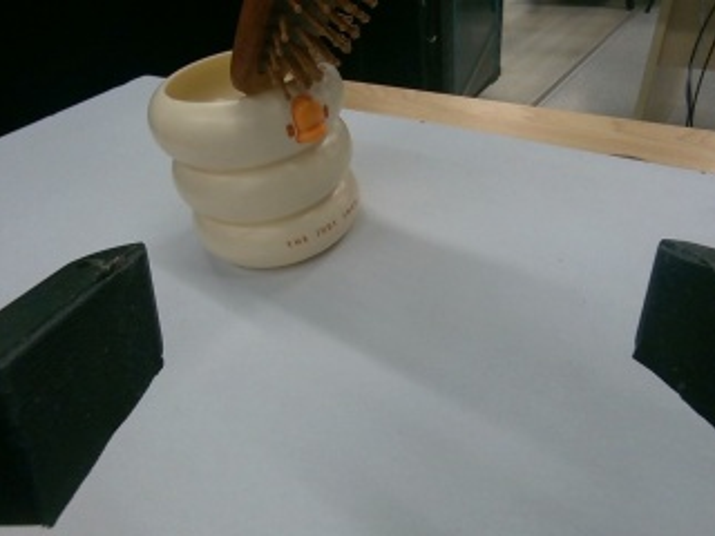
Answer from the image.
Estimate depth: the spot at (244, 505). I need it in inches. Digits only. 7.1
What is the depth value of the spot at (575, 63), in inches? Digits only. 89.4
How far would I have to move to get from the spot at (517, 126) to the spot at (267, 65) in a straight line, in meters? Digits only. 0.276
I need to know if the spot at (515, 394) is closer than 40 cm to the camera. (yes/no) yes
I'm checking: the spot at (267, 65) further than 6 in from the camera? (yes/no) yes
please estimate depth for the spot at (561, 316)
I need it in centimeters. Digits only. 22.9
